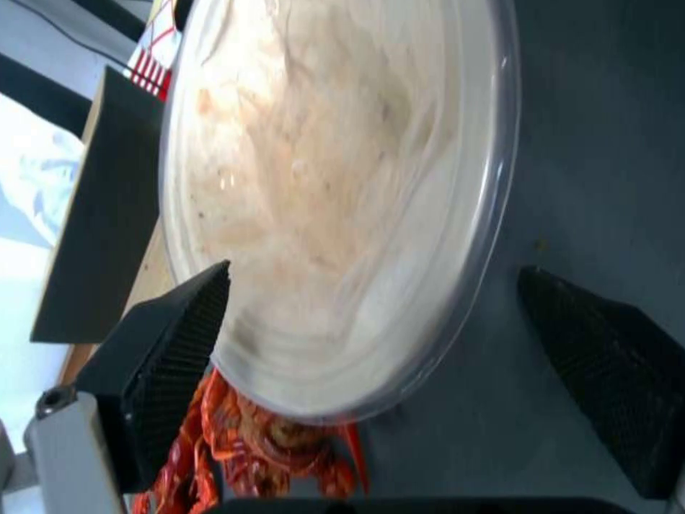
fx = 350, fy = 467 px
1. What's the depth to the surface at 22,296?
roughly 46.6 cm
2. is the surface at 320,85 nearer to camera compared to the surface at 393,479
no
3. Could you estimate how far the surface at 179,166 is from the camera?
roughly 18.9 cm
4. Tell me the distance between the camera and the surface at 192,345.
roughly 9.4 cm
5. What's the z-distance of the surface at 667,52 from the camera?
roughly 10.7 cm
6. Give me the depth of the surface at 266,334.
roughly 12.5 cm
